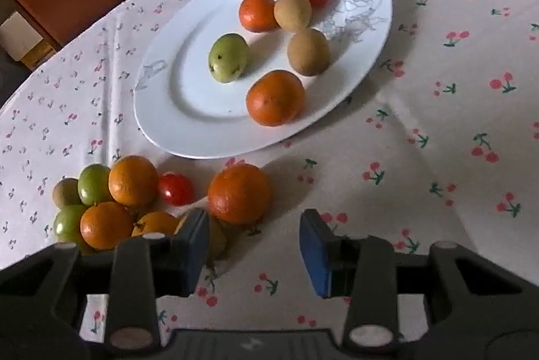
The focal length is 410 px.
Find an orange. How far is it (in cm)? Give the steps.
Pixel: (238, 194)
Edge pixels: (209, 184), (270, 204)
Size in pixels = sqrt((270 - 209)^2 + (204 - 184)^2) = 64 px
Real size: about 3.3 cm
Depth = focal length * real size / size in pixels = 410 * 3.3 / 64 = 21.1 cm
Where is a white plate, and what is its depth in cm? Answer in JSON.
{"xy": [169, 126], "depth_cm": 27.2}
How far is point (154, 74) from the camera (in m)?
0.32
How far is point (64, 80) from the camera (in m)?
0.44
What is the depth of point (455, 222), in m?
0.15
